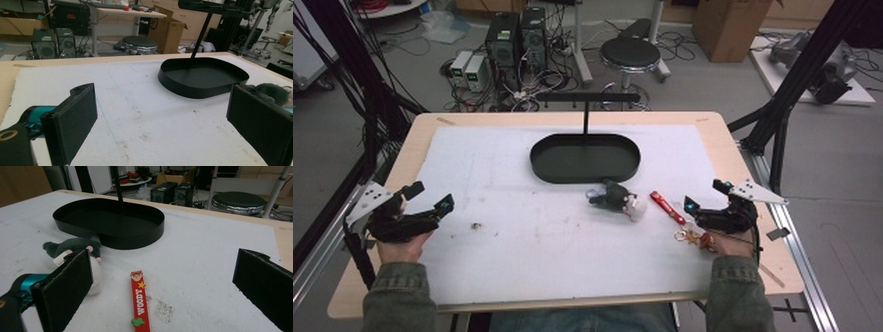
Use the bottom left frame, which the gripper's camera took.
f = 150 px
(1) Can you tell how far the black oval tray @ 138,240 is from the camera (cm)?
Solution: 28.0 cm
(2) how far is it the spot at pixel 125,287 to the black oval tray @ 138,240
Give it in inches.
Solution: 3.9 in
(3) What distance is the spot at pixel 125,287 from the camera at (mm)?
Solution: 215 mm
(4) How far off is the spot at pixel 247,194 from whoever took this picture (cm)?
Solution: 106.3 cm
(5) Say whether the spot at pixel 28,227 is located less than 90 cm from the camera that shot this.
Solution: yes
